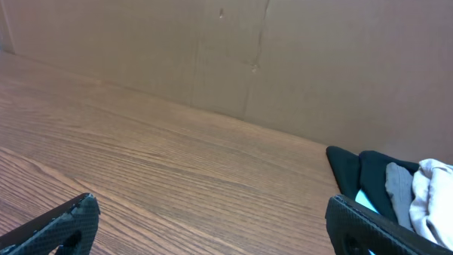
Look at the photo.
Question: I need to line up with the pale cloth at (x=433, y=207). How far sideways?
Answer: right: 12 inches

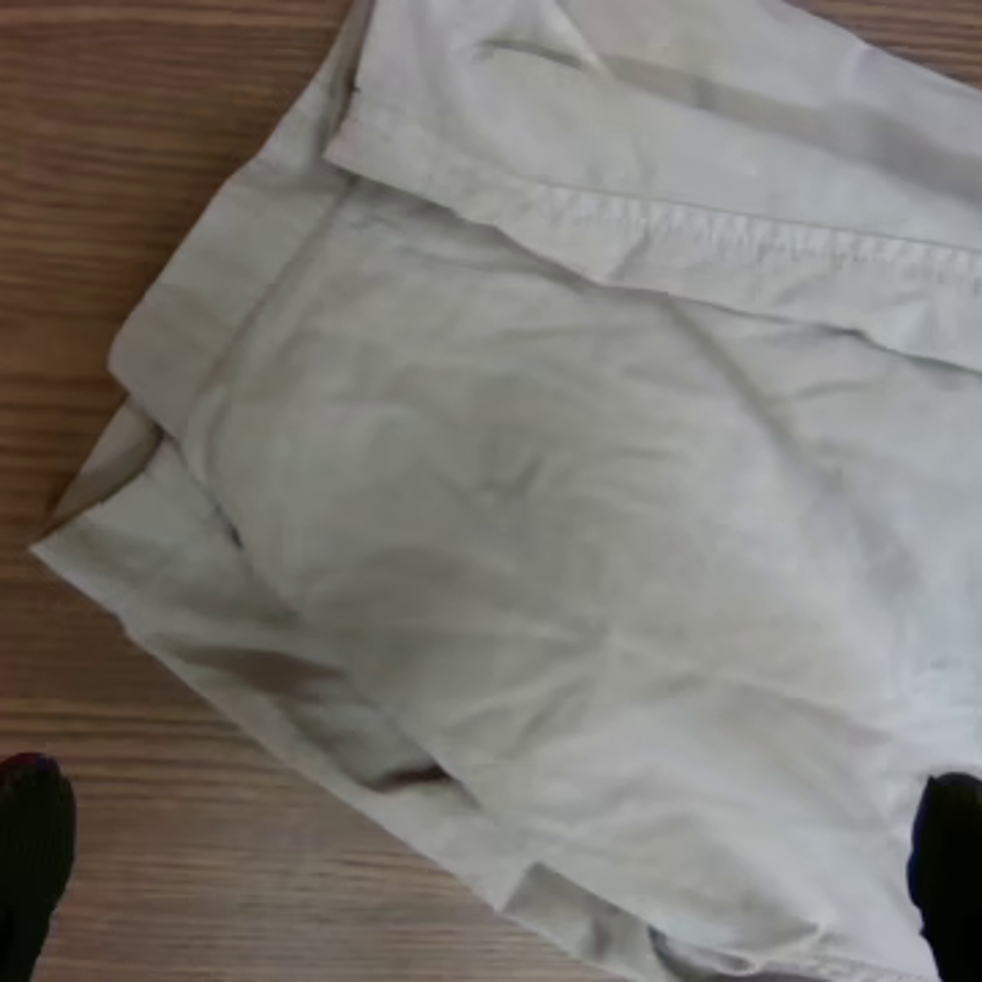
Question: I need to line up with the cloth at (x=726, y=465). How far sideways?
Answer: right: 3 inches

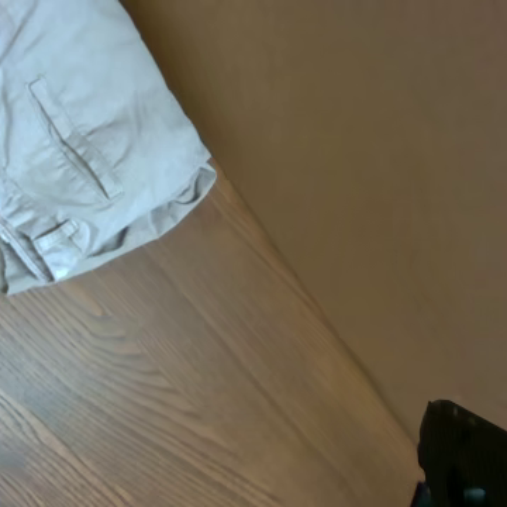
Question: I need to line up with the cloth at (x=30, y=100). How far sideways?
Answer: left: 6 inches

